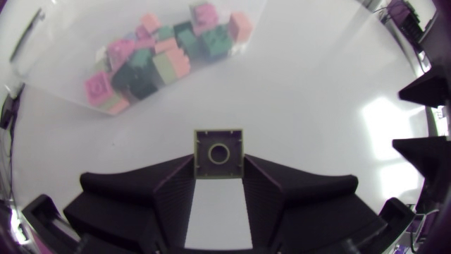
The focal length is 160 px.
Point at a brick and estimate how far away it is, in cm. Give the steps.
Pixel: (219, 142)
Endpoints: (194, 154), (243, 154)
Span in the image = 243 - 194 = 49 px
Physical span ~ 3.1 cm
Distance from the camera = focal length * physical span / span in the image = 160 * 3.1 / 49 = 10.1 cm
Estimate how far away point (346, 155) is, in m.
0.181
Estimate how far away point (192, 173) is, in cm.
9.2
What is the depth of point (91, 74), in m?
0.209
